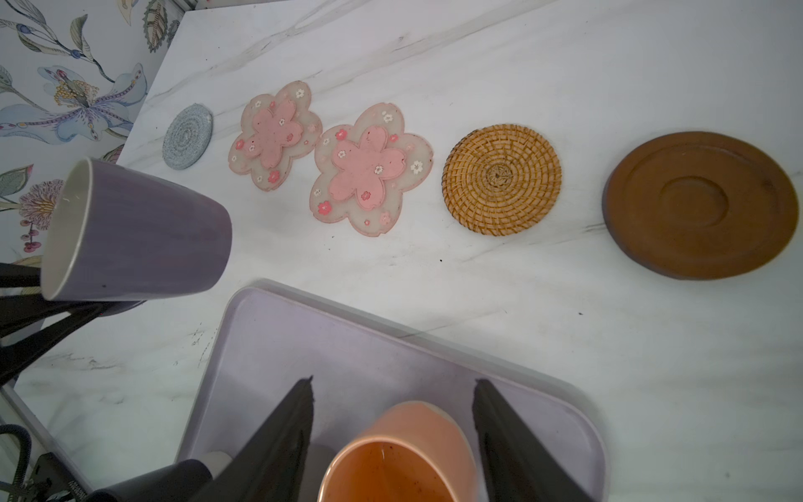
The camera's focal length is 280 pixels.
[INFO] fingertip aim correction toward the lavender mug located at (138, 236) (centimetres; use signs: + is right and up): -16, +1
